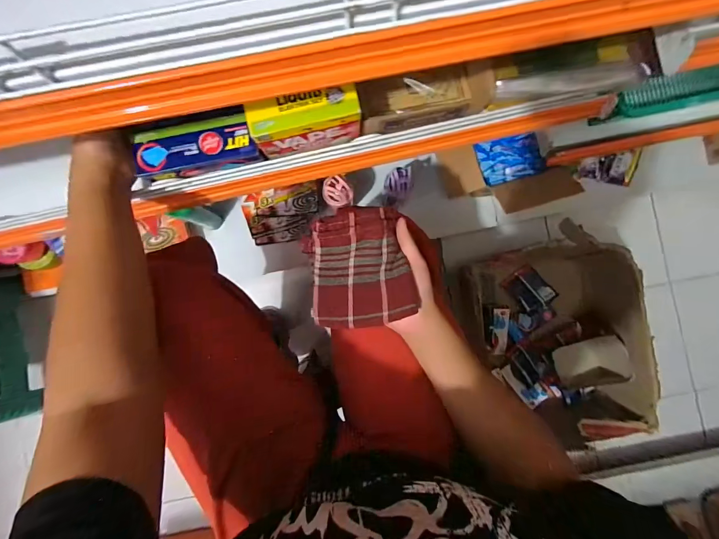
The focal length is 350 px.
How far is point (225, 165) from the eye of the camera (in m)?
0.40

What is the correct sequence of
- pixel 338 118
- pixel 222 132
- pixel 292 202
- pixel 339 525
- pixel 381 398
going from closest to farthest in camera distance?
pixel 339 525 → pixel 338 118 → pixel 222 132 → pixel 381 398 → pixel 292 202

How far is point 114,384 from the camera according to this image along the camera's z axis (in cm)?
29.1

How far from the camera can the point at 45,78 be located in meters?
0.24

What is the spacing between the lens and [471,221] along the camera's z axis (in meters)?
0.90

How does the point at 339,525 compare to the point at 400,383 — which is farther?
the point at 400,383

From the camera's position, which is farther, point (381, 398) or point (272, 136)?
point (381, 398)

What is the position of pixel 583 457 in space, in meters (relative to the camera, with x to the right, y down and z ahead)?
(0.470, 0.394, 0.743)

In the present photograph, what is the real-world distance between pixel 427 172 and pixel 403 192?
0.20 m

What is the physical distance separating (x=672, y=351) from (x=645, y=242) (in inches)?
12.61

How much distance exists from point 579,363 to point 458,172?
1.915 ft

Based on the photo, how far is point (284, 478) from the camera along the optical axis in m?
0.40

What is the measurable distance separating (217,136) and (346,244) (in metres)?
0.18

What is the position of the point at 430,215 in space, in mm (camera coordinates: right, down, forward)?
(185, -141, 929)

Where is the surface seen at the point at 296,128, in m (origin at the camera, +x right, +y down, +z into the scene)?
(-0.062, -0.139, 0.349)

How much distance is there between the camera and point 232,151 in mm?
385

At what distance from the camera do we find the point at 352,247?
1.332 feet

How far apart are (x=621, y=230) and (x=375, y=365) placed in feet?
3.23

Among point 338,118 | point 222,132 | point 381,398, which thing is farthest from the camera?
point 381,398

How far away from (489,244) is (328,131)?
0.66 m

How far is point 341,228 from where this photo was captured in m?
0.39

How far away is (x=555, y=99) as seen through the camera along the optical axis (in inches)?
16.34

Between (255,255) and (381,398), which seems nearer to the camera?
(381,398)
